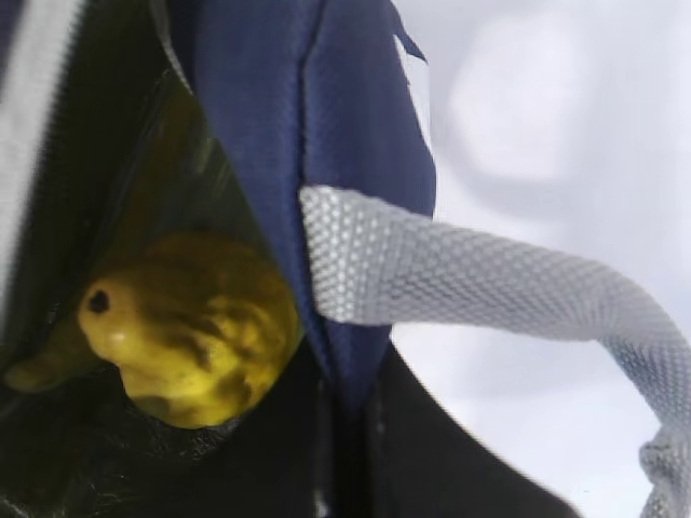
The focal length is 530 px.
[request] Between the spot at (279, 391) and the spot at (498, 150), which is at greater depth?
[reply] The spot at (498, 150)
[request] From the camera's point of view, is the spot at (408, 459) more than 200 mm away? Write 1 for yes and 0 for no.
[reply] 0
[request] Guess how far the spot at (592, 418) is from the lens.
[reply] Roughly 288 mm
[request] The spot at (516, 484) to the spot at (592, 418), how far?
[reply] Roughly 262 mm
[request] Estimate how far the spot at (583, 56) lies from the spot at (279, 391) in the physical scene.
[reply] Roughly 275 mm
